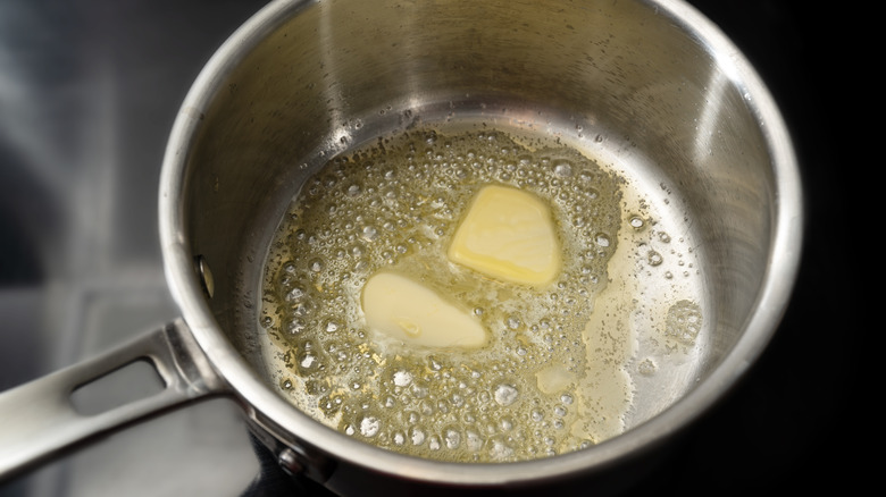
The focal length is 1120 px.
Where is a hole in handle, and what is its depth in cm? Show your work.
Location: (117, 388)
Opposite edges: (72, 404), (159, 373)
Span in pixels = sqrt((159 - 72)**2 + (404 - 373)**2) = 92 px
Actual span ~ 2.5 cm
Distance from the camera = focal length * actual span / span in pixels = 1120 * 2.5 / 92 = 30.4 cm
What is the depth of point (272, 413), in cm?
23.7
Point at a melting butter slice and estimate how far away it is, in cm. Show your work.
Location: (417, 313)
Opposite edges: (364, 292), (485, 342)
Span in pixels = sqrt((485 - 364)**2 + (342 - 292)**2) = 131 px
Actual span ~ 3.6 cm
Distance from the camera = focal length * actual span / span in pixels = 1120 * 3.6 / 131 = 30.8 cm
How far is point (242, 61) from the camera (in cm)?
28.8
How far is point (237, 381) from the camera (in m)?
0.240
